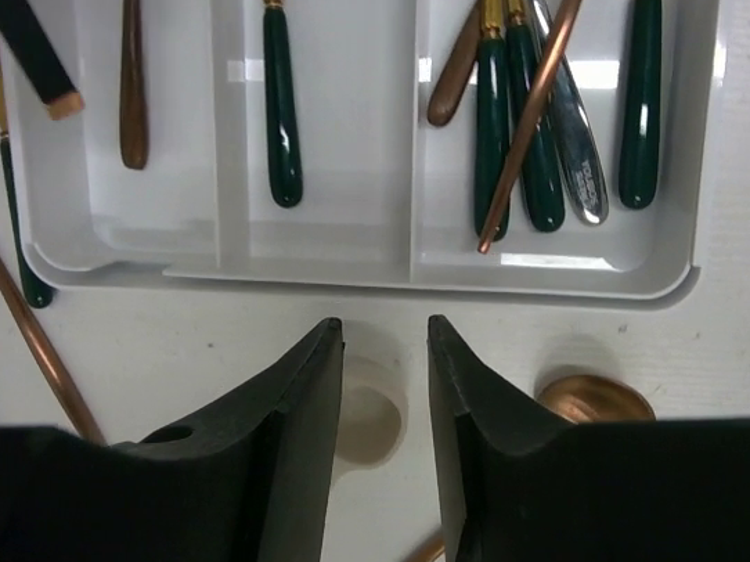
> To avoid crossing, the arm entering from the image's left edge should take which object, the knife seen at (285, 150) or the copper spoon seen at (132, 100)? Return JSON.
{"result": "the copper spoon"}
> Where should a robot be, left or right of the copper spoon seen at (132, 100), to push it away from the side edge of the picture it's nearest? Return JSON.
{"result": "left"}
